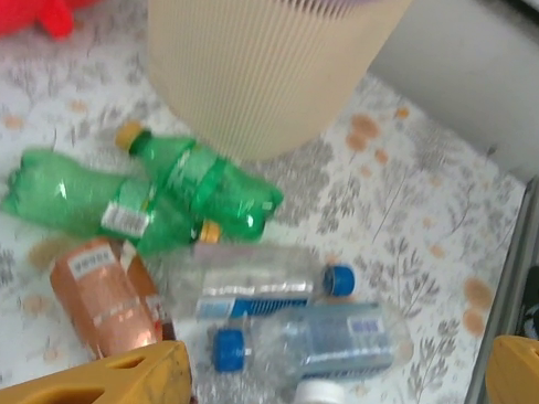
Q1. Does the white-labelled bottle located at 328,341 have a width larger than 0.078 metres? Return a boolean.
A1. False

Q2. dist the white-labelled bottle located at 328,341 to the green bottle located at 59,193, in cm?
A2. 23.2 centimetres.

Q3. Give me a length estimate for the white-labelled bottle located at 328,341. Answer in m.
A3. 0.162 metres.

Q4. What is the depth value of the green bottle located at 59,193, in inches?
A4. 12.6 inches.

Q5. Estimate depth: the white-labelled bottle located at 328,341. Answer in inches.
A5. 13.4 inches.

